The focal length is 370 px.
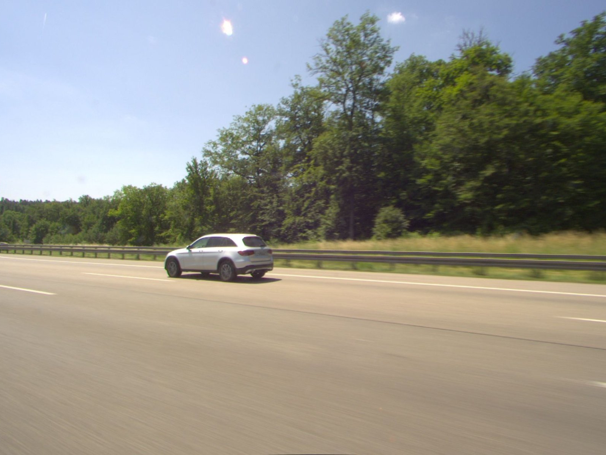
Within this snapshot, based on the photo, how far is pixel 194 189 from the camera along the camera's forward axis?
7360cm

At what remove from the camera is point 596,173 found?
2841 centimetres

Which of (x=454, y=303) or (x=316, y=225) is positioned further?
(x=316, y=225)

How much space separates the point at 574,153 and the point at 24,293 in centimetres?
3519

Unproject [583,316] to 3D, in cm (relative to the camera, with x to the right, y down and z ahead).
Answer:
(566, 172, 736)

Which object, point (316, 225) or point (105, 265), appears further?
point (316, 225)

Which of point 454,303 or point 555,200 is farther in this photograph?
point 555,200

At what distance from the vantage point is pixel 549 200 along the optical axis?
2757cm

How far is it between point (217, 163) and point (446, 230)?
1642 inches

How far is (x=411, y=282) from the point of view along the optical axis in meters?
13.3

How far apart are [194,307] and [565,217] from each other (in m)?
29.4

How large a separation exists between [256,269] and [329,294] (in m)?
3.17

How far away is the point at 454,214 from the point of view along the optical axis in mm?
32666

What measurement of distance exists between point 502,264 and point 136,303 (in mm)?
13241

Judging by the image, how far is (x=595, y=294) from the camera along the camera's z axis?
34.4 ft

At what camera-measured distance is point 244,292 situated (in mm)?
10551

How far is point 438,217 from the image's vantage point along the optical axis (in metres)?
33.9

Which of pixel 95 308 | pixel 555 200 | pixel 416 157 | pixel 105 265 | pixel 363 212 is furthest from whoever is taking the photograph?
pixel 363 212

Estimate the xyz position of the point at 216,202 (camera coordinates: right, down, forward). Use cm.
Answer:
(-1655, -455, 7183)

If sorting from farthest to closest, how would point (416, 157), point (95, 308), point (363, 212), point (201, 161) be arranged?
1. point (201, 161)
2. point (363, 212)
3. point (416, 157)
4. point (95, 308)

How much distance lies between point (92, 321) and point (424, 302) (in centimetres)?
715

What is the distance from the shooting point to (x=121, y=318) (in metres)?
7.16

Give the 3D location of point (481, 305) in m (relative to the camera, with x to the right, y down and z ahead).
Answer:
(4.11, 1.74, 8.48)
